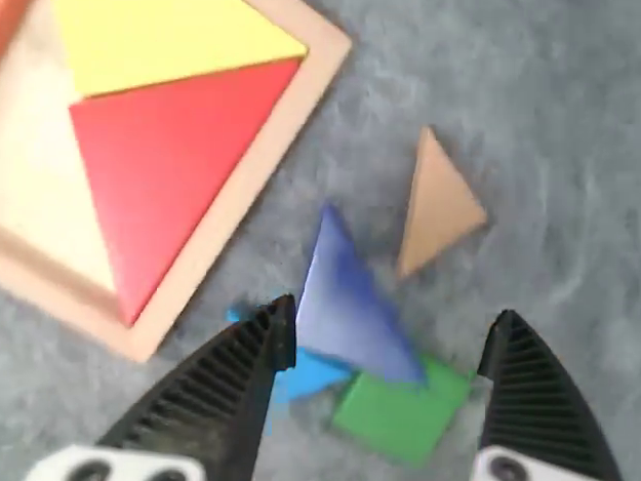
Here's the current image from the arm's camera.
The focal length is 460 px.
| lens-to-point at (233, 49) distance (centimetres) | 13.3 |
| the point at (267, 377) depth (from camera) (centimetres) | 10.8 |
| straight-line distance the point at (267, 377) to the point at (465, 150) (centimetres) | 9.6 |
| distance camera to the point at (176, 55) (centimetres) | 13.2 |
